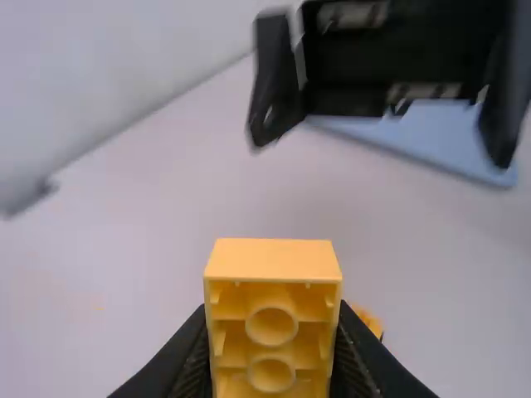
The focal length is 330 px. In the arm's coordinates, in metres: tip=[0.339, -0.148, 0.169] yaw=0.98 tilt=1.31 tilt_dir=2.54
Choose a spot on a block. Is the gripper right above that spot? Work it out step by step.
Block: at (274, 289)
Where the gripper would land: (274, 319)
Offset right in the image ≈ 0.000 m
Offset up in the image ≈ -0.005 m, after correcting for the viewing angle (in raw pixels, the point is above the landing spot)
Image right, in the arm's axes = (cos(yaw), sin(yaw)) = (cos(0.98), sin(0.98)) = (0.557, 0.830)
Image up, in the arm's axes = (-sin(yaw), cos(yaw)) = (-0.830, 0.557)
Move = offset right × image right + offset up × image up = 0.000 × (0.557, 0.830) + (-0.005) × (-0.830, 0.557) = (0.004, -0.003) m
New position = tip + move = (0.339, -0.148) + (0.004, -0.003) = (0.343, -0.151) m
Length of the move = √(0.004² + (-0.003)²) = 0.005 m
Lined up (within 0.02 m)? 0.005 < 0.02, so yes
